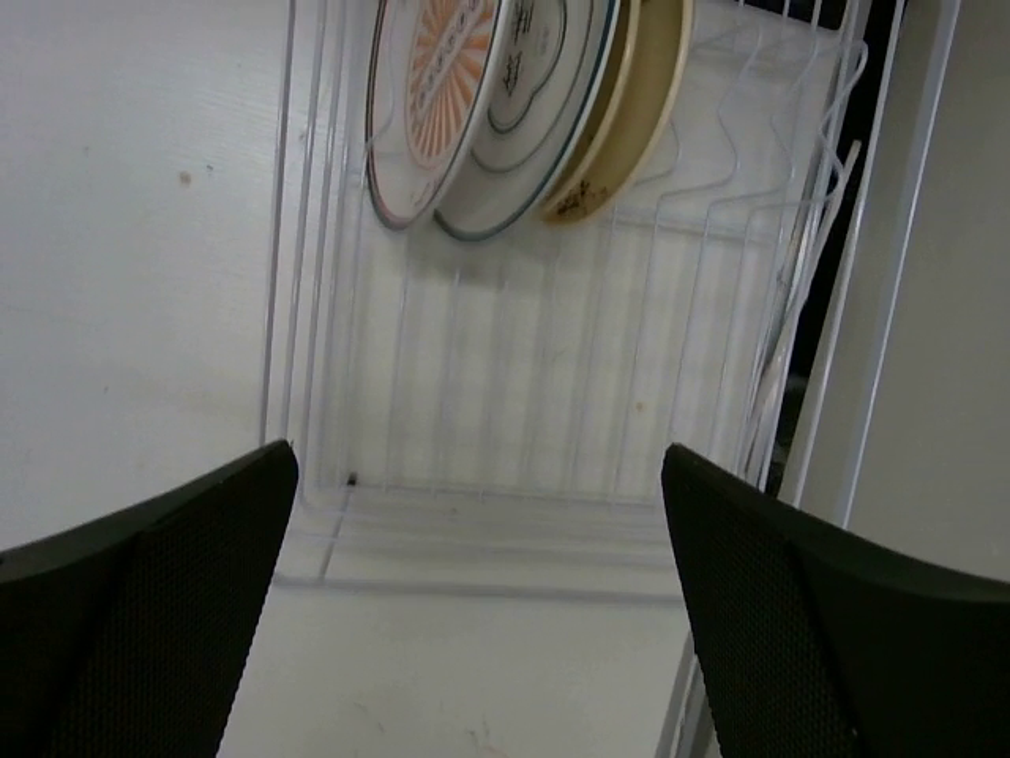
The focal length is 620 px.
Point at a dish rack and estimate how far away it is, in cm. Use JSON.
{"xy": [482, 401], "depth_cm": 41.2}
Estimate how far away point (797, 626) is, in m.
0.08
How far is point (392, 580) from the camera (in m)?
0.43
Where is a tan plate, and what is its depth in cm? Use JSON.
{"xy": [636, 130], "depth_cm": 27.4}
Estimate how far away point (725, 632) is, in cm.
10.7
